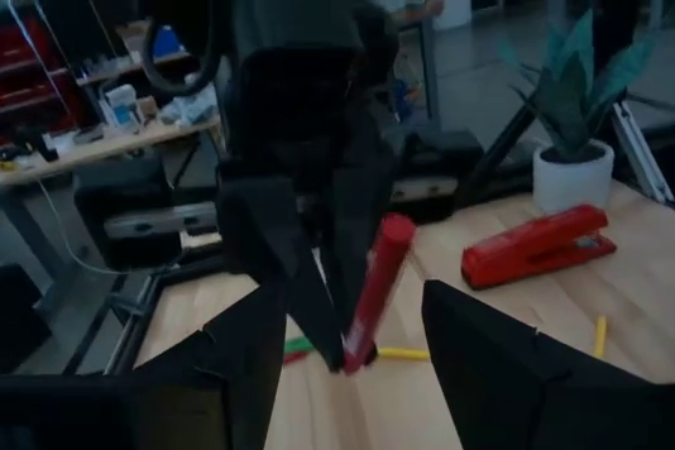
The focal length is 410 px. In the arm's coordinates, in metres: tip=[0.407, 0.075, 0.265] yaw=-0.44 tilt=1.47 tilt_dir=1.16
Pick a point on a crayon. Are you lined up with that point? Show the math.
Crayon: pixel (370, 290)
Going straight down, the gripper lands at: (363, 302)
Error right in the image ≈ 0.003 m
Error up in the image ≈ -0.001 m
Image right, in the arm's axes = (cos(yaw), sin(yaw)) = (cos(-0.44), sin(-0.44)) = (0.905, -0.426)
Image up, in the arm's axes = (-sin(yaw), cos(yaw)) = (0.426, 0.905)
Move = error right * image right + error up * image up = 0.003 * (0.905, -0.426) + (-0.001) * (0.426, 0.905) = (0.002, -0.002) m
New position = tip + move = (0.407, 0.075) + (0.002, -0.002) = (0.409, 0.073) m
Length of the move = sqrt(0.002^2 + (-0.002)^2) = 0.003 m
Lined up (within 0.02 m)? 0.003 < 0.02, so yes
